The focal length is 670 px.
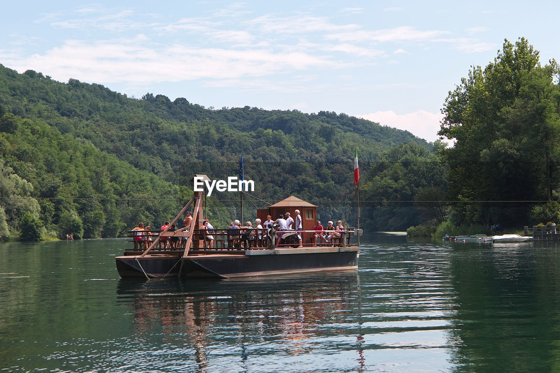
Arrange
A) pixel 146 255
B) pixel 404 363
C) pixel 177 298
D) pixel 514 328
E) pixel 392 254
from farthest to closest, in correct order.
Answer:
pixel 392 254
pixel 146 255
pixel 177 298
pixel 514 328
pixel 404 363

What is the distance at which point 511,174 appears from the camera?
261ft

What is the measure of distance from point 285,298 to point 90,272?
18659 millimetres

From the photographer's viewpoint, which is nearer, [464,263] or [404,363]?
[404,363]

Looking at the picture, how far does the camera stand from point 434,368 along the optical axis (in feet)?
44.0

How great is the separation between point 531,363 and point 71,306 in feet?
50.8

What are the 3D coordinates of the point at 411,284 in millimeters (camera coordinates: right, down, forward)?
(5596, 4197, 28652)

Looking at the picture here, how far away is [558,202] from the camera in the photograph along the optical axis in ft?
252

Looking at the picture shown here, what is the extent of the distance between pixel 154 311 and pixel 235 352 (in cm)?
695

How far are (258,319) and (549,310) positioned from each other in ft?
29.0

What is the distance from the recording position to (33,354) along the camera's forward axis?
15.0 metres

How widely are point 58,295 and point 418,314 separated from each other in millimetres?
14431

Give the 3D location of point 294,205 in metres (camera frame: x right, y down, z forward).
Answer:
(0.71, 0.97, 33.92)

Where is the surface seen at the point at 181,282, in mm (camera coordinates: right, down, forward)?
(-4387, 4291, 29742)

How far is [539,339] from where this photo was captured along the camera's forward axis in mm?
15859

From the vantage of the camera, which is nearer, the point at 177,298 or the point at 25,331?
the point at 25,331

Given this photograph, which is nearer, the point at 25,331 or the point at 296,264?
the point at 25,331

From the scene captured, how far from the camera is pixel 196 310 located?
21.1m

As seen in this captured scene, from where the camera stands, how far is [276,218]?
3444 cm

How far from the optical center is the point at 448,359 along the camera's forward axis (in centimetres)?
1408

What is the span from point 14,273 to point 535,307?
1150 inches

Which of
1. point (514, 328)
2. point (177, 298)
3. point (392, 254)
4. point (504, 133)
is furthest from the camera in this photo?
point (504, 133)

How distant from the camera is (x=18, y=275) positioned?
122 feet
